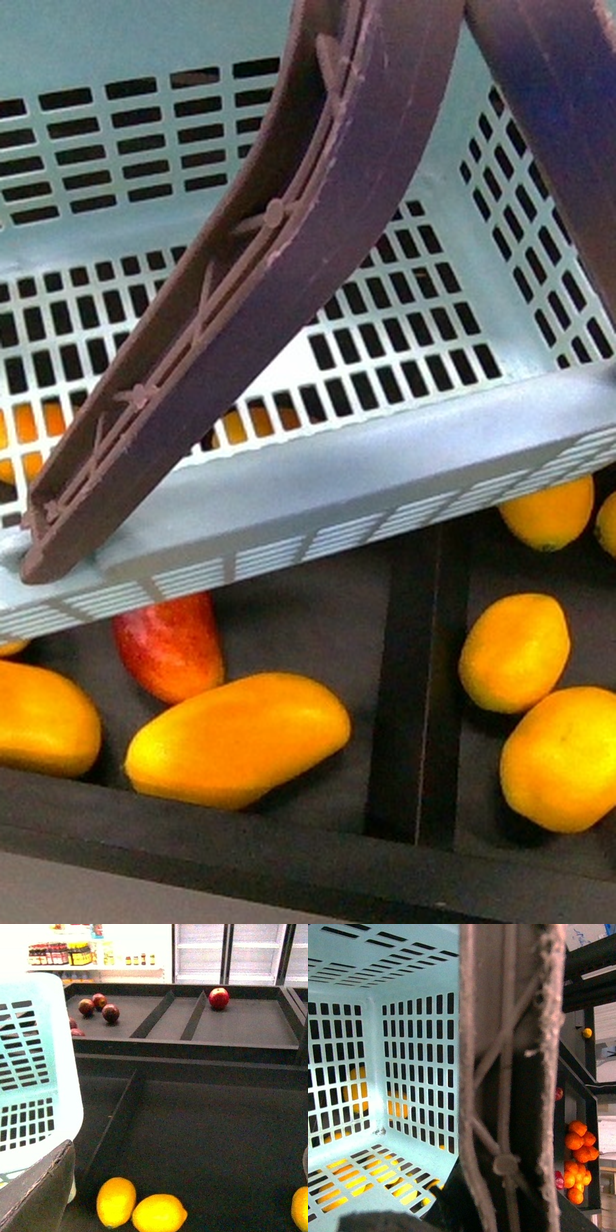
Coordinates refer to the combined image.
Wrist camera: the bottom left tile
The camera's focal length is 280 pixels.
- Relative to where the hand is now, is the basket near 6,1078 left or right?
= left
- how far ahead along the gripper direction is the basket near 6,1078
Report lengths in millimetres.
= 303
